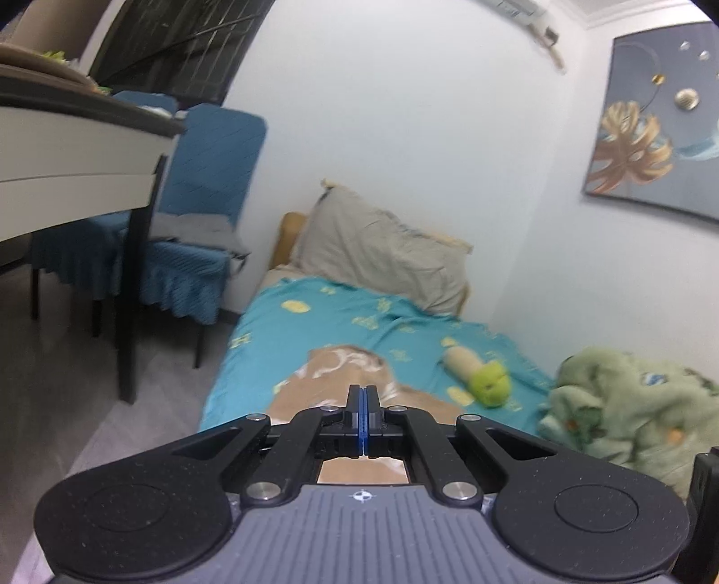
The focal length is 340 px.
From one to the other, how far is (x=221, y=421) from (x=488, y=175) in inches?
58.04

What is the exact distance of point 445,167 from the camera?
53.53 inches

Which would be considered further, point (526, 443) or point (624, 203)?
point (624, 203)

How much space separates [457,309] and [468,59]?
118.8cm

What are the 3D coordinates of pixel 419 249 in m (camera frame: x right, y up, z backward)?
(0.225, 0.245, -1.314)

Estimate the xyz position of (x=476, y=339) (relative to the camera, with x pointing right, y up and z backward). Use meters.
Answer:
(0.424, -0.110, -1.211)

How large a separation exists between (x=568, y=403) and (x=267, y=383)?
0.612 metres

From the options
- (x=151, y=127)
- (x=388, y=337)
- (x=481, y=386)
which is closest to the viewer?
(x=151, y=127)

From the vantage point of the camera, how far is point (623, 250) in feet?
3.095

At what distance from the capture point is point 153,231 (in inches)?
35.44

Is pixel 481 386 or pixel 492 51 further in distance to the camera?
pixel 492 51

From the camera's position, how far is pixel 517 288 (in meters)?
1.518

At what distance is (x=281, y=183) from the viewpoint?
131.0 centimetres

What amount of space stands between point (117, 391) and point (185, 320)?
0.568m

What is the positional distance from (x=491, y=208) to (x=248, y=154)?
111.9 centimetres

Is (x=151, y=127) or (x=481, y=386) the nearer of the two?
(x=151, y=127)

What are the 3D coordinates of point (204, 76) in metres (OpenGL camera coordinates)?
(-0.746, 1.098, -1.149)

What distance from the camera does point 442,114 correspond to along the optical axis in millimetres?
1272

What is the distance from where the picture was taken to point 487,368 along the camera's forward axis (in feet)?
2.504

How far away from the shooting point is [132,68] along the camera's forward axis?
1041 millimetres

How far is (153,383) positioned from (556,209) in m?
1.800

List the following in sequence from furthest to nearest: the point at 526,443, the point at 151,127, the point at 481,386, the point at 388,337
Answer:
the point at 388,337, the point at 481,386, the point at 151,127, the point at 526,443

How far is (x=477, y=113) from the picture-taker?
1.279 m
